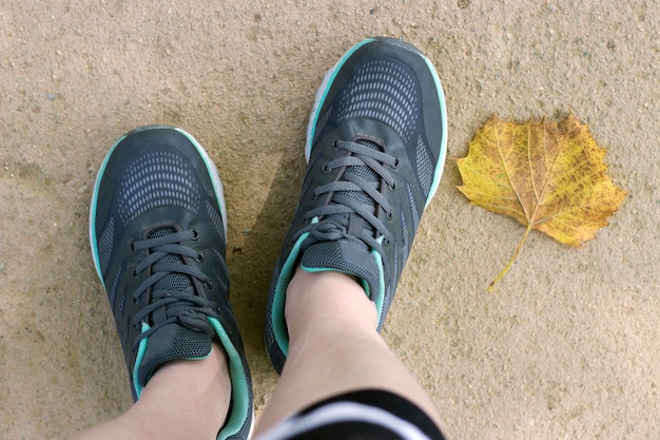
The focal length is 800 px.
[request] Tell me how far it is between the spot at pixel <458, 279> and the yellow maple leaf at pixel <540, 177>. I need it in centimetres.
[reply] 10.0
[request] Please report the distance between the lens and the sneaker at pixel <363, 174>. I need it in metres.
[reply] 0.587
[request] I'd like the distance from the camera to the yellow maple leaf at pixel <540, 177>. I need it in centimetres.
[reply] 60.6
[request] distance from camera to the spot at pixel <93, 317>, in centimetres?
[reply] 61.8
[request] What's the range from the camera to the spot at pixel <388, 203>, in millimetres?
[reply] 584
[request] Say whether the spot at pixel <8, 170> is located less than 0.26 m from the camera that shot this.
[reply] no
